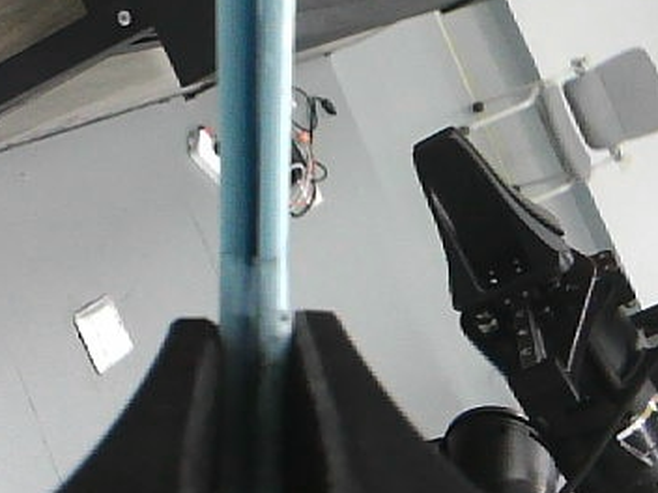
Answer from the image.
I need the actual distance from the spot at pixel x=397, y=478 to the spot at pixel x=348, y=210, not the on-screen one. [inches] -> about 112.8 in
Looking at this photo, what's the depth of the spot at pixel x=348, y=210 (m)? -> about 2.943 m
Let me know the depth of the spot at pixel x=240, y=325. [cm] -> about 11.2 cm
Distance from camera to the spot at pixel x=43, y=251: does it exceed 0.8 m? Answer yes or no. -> yes
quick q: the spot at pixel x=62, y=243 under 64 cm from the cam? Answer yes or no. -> no
